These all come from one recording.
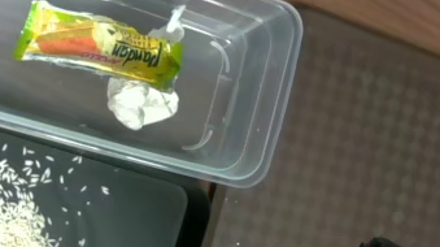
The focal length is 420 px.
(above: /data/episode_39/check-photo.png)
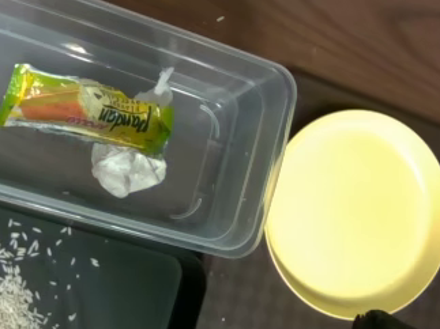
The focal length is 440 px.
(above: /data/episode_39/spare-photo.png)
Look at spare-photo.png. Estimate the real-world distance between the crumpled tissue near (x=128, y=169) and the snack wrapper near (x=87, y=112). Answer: That's roughly 0.053 meters.
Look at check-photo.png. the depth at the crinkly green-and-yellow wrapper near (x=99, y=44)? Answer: Around 0.323 meters.
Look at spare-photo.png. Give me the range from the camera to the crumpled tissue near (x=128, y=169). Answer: Approximately 0.337 meters.
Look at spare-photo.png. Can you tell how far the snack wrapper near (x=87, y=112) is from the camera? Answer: The camera is 0.326 meters from the snack wrapper near (x=87, y=112).
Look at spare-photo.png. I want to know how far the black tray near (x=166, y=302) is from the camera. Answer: Somewhere near 0.373 meters.
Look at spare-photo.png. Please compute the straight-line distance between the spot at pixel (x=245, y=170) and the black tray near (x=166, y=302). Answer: roughly 0.138 meters
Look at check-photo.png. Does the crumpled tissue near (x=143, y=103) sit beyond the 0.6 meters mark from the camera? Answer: no
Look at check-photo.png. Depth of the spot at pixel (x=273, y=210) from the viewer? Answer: The depth is 0.403 meters.
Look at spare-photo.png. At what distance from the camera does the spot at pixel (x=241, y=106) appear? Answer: 0.379 meters from the camera.
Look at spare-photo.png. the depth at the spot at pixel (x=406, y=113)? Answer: Around 0.464 meters.
